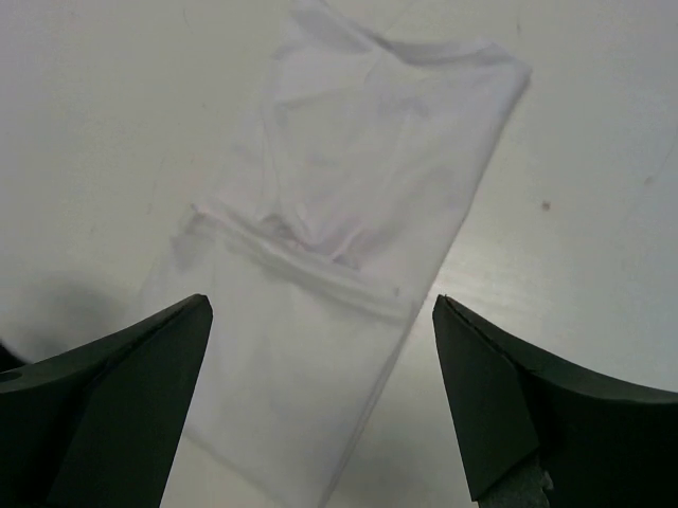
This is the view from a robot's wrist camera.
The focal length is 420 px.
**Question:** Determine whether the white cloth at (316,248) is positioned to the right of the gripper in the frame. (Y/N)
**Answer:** N

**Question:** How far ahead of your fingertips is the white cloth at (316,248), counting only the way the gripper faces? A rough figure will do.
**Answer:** About 0.14 meters, forward only.

